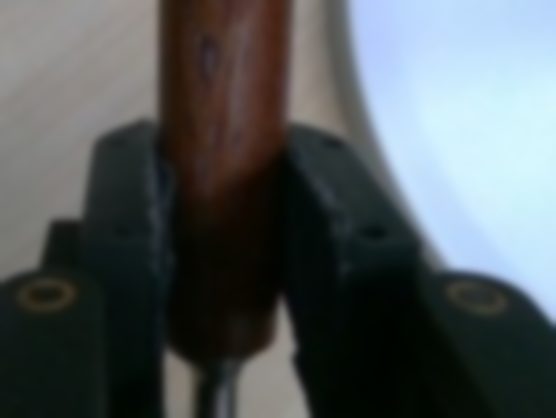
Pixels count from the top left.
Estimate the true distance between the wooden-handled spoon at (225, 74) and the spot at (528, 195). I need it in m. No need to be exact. about 0.12 meters
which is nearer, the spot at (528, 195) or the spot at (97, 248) the spot at (97, 248)
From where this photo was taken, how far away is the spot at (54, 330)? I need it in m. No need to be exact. about 0.06 meters
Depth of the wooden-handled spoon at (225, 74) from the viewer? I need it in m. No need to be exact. about 0.08 meters
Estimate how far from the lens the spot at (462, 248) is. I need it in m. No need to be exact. about 0.17 meters
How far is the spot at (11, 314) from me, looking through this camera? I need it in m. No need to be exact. about 0.06 meters
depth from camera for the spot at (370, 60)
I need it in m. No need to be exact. about 0.17 meters
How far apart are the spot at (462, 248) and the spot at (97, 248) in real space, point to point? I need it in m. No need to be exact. about 0.12 meters
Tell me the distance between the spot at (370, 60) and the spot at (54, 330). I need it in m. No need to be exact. about 0.13 meters
